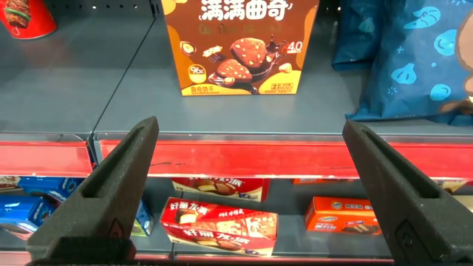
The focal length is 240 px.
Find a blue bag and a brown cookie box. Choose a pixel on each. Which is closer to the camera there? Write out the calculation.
Blue bag: at (414, 60), depth ≈ 20.4 cm
Brown cookie box: at (244, 44), depth ≈ 22.4 cm
Depths: 20.4 < 22.4
Closer: blue bag
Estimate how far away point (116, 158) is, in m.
0.091
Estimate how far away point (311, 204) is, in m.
0.545
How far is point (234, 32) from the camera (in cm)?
21.5
